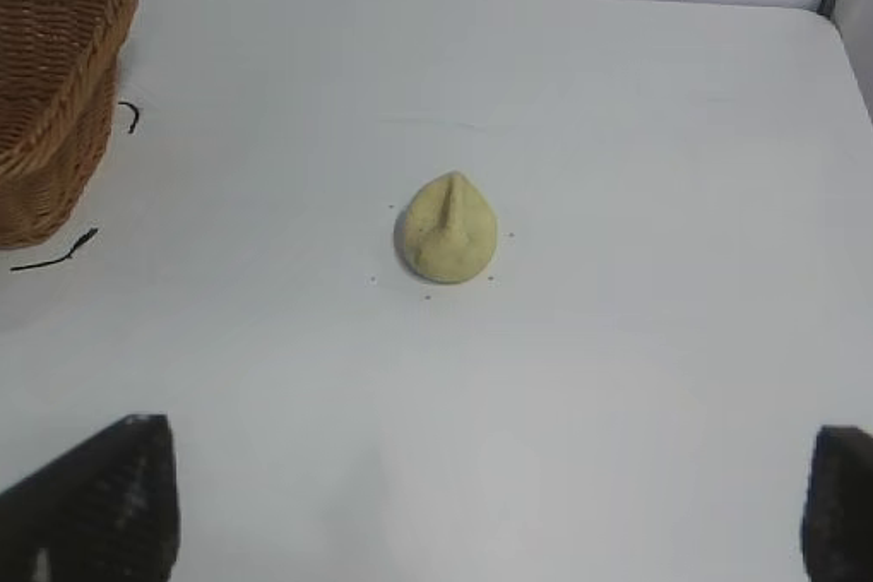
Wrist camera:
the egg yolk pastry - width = 57 mm
